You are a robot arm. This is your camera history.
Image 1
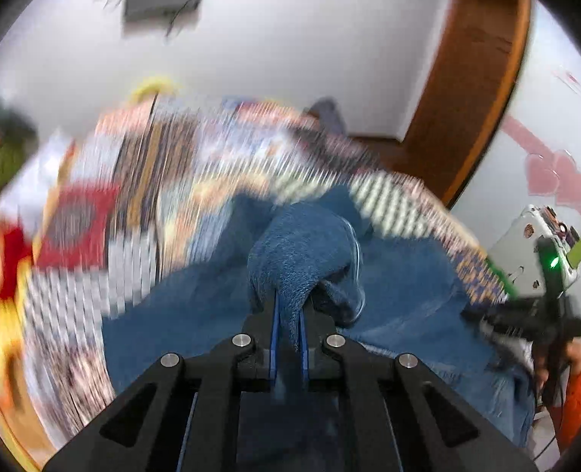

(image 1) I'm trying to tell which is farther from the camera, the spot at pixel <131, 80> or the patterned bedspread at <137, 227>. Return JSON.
{"value": "spot at pixel <131, 80>"}

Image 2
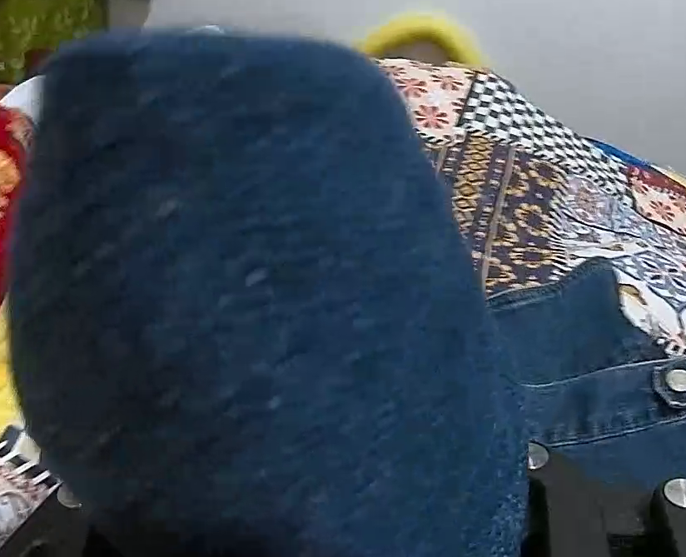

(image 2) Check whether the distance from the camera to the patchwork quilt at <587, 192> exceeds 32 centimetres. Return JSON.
{"value": true}

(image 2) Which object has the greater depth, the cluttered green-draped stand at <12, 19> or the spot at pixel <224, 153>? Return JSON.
{"value": "cluttered green-draped stand at <12, 19>"}

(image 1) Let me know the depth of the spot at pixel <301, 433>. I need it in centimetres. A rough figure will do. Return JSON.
{"value_cm": 15}

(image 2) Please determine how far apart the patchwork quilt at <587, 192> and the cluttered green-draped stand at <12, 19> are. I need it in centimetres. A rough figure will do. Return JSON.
{"value_cm": 134}

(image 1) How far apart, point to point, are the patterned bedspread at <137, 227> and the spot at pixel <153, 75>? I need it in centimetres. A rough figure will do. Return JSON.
{"value_cm": 120}

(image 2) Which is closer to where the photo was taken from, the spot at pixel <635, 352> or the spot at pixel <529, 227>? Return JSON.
{"value": "spot at pixel <635, 352>"}

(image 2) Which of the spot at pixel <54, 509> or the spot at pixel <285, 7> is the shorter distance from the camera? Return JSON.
{"value": "spot at pixel <54, 509>"}

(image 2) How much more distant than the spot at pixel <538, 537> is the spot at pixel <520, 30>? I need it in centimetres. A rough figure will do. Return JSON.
{"value_cm": 112}

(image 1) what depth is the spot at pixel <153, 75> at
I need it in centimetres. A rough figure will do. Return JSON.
{"value_cm": 90}

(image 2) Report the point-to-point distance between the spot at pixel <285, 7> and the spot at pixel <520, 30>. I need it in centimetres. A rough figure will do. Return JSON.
{"value_cm": 66}

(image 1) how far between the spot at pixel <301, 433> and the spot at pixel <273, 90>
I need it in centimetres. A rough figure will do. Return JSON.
{"value_cm": 161}

